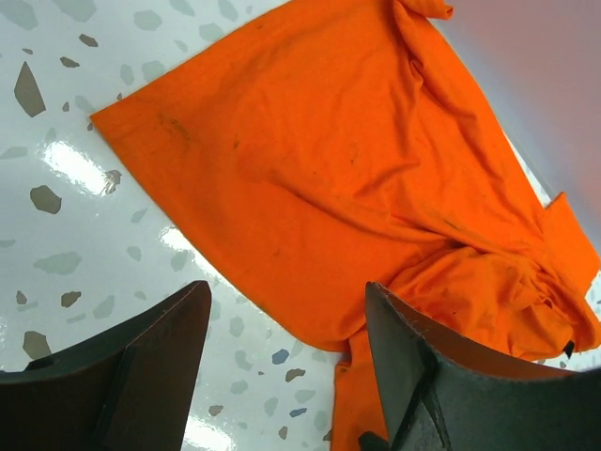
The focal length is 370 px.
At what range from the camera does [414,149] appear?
37.6 cm

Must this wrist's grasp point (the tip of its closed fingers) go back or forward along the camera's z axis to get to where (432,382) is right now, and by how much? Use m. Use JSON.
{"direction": "back", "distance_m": 0.074}

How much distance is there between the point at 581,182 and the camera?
501 millimetres

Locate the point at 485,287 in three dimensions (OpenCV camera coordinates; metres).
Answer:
(0.183, 0.061, 0.371)

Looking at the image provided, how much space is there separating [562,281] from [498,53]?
315 mm

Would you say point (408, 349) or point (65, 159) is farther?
point (65, 159)

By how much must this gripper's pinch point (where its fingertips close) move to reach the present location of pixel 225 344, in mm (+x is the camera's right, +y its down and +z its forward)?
(-55, 66, 137)

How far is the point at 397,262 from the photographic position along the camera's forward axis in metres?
0.369

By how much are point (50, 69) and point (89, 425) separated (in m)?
0.250

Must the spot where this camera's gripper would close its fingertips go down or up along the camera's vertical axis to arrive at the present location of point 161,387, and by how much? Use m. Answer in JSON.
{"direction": "down", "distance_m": 0.018}

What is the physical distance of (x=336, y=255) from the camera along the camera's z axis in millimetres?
335

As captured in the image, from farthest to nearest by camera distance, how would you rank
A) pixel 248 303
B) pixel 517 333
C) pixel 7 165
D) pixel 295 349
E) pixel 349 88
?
pixel 517 333, pixel 349 88, pixel 295 349, pixel 248 303, pixel 7 165

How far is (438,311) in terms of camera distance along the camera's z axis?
360mm

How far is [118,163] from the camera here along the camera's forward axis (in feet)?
0.821

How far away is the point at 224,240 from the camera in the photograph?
0.284 meters

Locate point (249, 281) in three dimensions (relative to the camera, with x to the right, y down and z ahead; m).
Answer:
(-0.046, 0.042, 0.294)

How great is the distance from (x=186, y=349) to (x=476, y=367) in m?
0.087

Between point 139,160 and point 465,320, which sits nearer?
point 139,160

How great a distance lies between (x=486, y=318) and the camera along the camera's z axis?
0.408m

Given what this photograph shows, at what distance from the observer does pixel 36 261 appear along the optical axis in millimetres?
227

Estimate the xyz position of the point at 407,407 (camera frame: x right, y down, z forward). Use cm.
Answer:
(2.5, 4.5, 9.1)

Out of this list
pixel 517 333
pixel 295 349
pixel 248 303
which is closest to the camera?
pixel 248 303

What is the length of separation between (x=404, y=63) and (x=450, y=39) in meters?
0.096

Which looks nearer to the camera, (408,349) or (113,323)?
(408,349)

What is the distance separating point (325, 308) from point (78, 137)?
0.756 ft

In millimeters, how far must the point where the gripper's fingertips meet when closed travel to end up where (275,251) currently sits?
158
